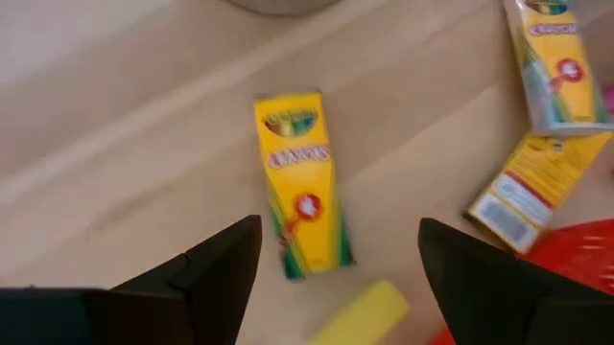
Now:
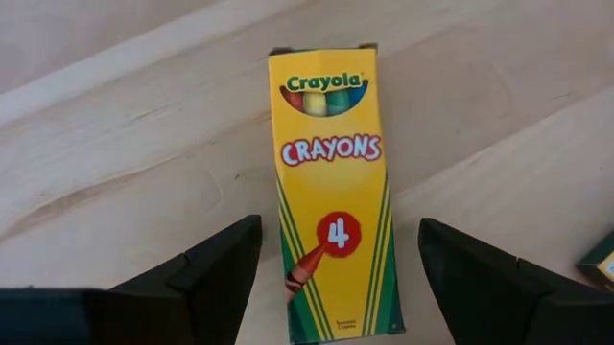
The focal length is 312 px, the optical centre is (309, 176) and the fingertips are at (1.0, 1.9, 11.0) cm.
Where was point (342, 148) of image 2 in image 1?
[306, 155]
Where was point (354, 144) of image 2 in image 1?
[313, 152]
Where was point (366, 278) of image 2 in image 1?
[328, 233]
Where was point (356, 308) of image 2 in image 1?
[322, 251]
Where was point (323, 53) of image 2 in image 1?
[288, 99]
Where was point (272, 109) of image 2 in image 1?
[260, 136]
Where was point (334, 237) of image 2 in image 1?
[306, 210]
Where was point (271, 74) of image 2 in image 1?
[257, 114]
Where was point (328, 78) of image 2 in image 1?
[293, 113]
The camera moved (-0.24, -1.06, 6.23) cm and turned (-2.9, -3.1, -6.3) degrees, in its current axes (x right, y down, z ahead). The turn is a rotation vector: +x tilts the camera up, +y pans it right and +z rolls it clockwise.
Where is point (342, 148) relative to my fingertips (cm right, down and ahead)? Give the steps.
Same point in image 1: (306, 155)
Lens distortion: small, but there's too little parallax to triangulate reliably
Depth by eye ≈ 10.3 cm
Right of the camera = (x - centre x) * depth / focal length = (342 - 309) * 10.3 / 312 = 1.1 cm
Down from the camera = (y - centre y) * depth / focal length = (148 - 176) * 10.3 / 312 = -0.9 cm
From the fingertips = (right, down, depth) - fingertips = (1.1, -0.9, 10.3) - (1.0, 1.9, 11.0) = (0.1, -2.8, -0.7) cm
Would the fingertips close on that exact spot? no
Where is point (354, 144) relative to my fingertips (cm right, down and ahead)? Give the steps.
Same point in image 1: (313, 152)
Lens distortion: small
Corrected for the turn = (313, 152) rotated by (2.9, 3.1, 6.3) degrees = (333, 138)
Parallax in x = 333 - 354 = -21 px
Pixels from centre = 333 - 309 = 24 px
Depth = (focal length * move right - pixels from centre * move ahead) / parallax = (312 * (-0.24) - 24 * 6.23) / (-21) = (-74.88 - 149.52) / (-21) = -224.4 / (-21) = 10.7 cm
Right of the camera = (x - centre x) * depth / focal length = (354 - 309) * 10.7 / 312 = 1.5 cm
Down from the camera = (y - centre y) * depth / focal length = (144 - 176) * 10.7 / 312 = -1.1 cm
From the fingertips = (right, down, depth) - fingertips = (1.5, -1.1, 10.7) - (1.0, 1.9, 11.0) = (0.5, -3.0, -0.3) cm
Would the fingertips close on that exact spot? no
